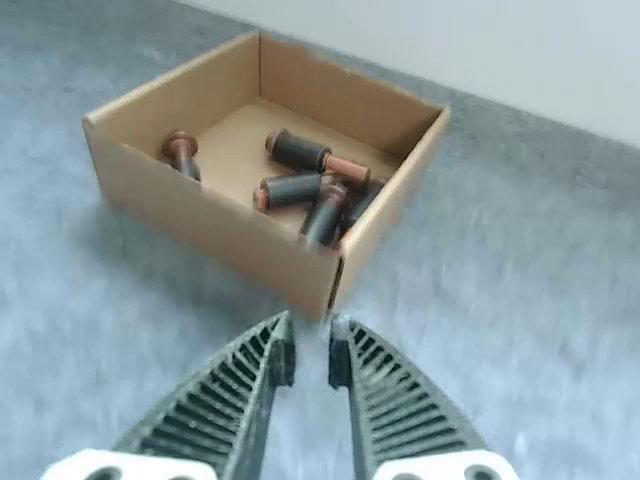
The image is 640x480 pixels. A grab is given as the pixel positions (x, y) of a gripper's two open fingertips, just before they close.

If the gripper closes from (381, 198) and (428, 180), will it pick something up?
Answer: No

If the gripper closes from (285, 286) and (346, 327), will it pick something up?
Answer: No

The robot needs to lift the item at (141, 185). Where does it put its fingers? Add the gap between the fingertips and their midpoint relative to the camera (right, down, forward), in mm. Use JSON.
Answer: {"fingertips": [[365, 206], [407, 227]], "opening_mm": 27, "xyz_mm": [31, -13, 255]}

